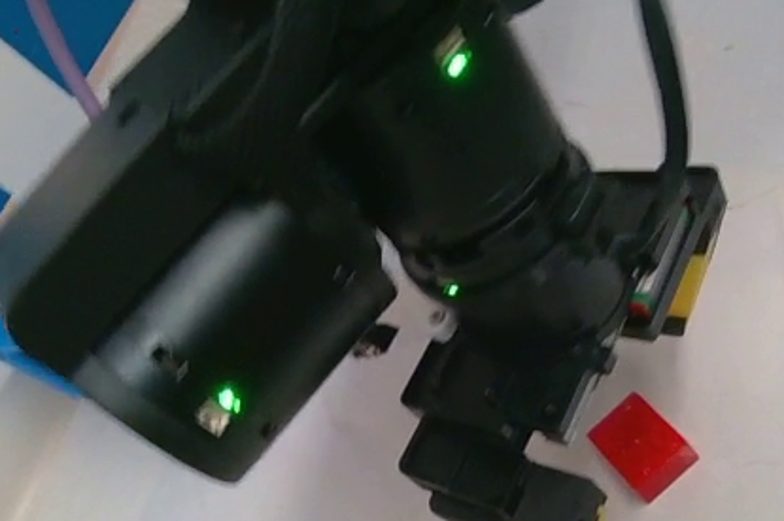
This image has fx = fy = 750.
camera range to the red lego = 33.3 cm
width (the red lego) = 4.2 cm
